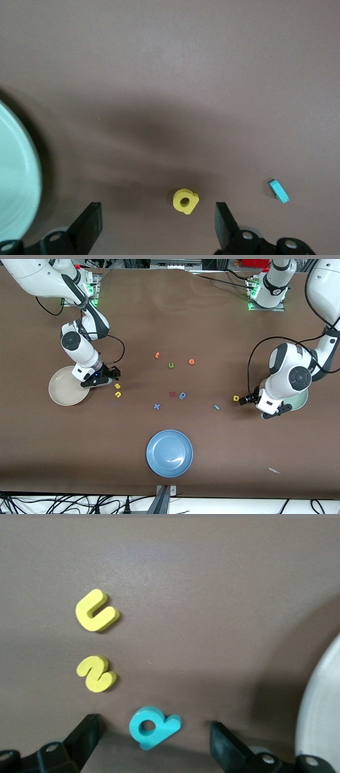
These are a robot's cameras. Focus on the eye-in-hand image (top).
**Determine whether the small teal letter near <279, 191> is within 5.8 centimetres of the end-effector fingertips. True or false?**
False.

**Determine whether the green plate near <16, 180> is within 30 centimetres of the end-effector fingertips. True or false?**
True.

